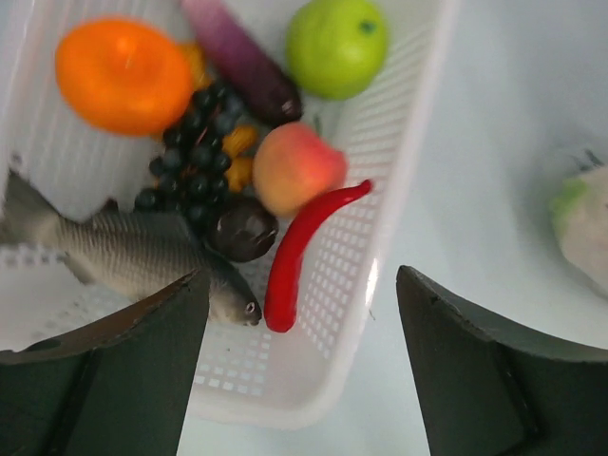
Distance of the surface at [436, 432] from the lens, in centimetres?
10.4 cm.
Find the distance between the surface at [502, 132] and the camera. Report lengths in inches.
14.0 in.
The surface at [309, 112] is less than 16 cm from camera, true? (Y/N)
N.
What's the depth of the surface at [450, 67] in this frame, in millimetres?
348 mm.
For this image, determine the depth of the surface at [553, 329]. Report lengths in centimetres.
37.2 cm.
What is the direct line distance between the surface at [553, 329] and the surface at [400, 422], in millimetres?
181 mm.
